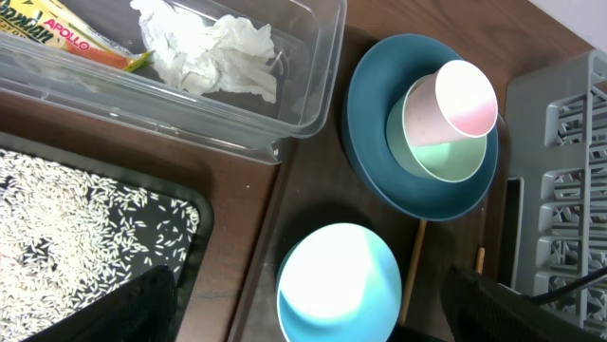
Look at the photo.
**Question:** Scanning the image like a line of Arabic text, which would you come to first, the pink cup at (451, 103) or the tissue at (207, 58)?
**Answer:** The pink cup.

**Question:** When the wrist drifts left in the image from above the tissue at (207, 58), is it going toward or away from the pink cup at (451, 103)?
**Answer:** Away from.

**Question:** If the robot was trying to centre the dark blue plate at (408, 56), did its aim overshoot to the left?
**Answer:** Yes.

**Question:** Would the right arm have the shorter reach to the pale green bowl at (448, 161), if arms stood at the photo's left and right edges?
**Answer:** Yes.

